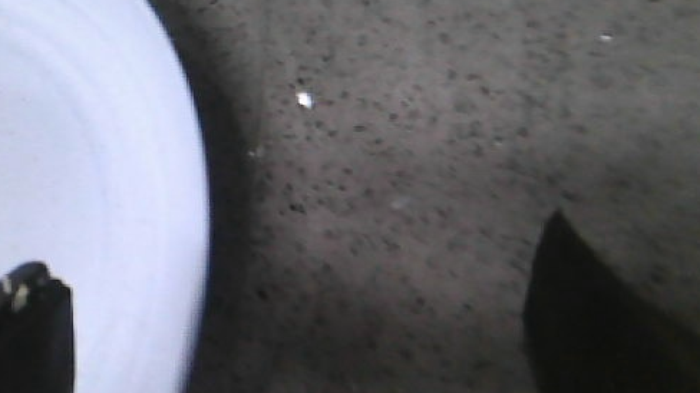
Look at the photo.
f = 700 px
Getting the TCP in line with the plate at <12, 69> takes 8.7 cm to the left and 0.7 cm up.
From the viewpoint of this photo, the plate at <12, 69> is 22.0 cm away.
